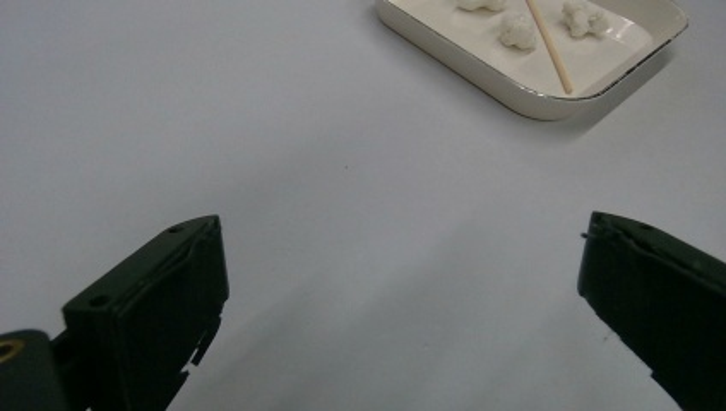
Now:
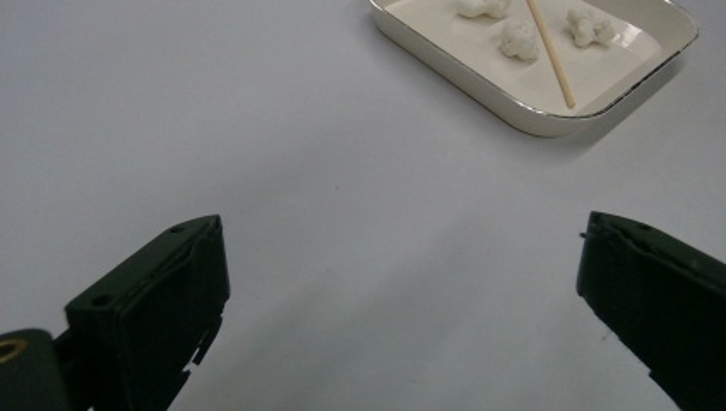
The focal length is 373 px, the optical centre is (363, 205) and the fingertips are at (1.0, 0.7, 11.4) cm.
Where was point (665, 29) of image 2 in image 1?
[655, 21]
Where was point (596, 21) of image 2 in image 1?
[591, 13]
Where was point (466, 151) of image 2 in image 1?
[469, 134]
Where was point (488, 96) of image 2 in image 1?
[489, 82]
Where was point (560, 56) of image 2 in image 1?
[556, 46]
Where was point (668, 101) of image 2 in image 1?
[661, 87]
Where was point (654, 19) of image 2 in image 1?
[645, 11]
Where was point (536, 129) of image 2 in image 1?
[536, 112]
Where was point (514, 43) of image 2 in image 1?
[513, 33]
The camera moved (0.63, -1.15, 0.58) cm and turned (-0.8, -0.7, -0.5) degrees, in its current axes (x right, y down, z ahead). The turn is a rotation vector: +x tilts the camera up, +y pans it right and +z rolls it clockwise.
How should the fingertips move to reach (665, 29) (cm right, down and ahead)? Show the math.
Match in image 1: (655, 21)
Lens distortion: small
With the camera's turn undone = (655, 21) rotated by (0.8, 0.7, 0.5) degrees = (666, 15)
Shift in y = 15 − 29 = -14 px
Pixels from centre = 15 − 205 = -190 px
Depth = (focal length × move down − pixels from centre × move ahead) ÷ shift = (373 × (-1.15) − (-190) × 0.58) ÷ (-14) = (-428.95 − (-110.2)) ÷ (-14) = -318.75 ÷ (-14) = 22.8 cm
Right of the camera ≈ 18.6 cm
Down from the camera ≈ -10.9 cm
Offset = (right, down, depth) − fingertips = (18.6, -10.9, 22.8) − (1.0, 0.7, 11.4) = (17.6, -11.6, 11.4) cm
Between the fingers? no
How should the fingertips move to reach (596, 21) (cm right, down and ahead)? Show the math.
Match in image 1: (591, 13)
Lens distortion: small
With the camera's turn undone = (591, 13) rotated by (0.8, 0.7, 0.5) degrees = (601, 7)
Shift in y = 7 − 21 = -14 px
Pixels from centre = 7 − 205 = -198 px
Depth = (focal length × move down − pixels from centre × move ahead) ÷ shift = (373 × (-1.15) − (-198) × 0.58) ÷ (-14) = (-428.95 − (-114.84)) ÷ (-14) = -314.11 ÷ (-14) = 22.4 cm
Right of the camera ≈ 14.2 cm
Down from the camera ≈ -11.2 cm
Offset = (right, down, depth) − fingertips = (14.2, -11.2, 22.4) − (1.0, 0.7, 11.4) = (13.2, -11.9, 11.0) cm
Between the fingers? no
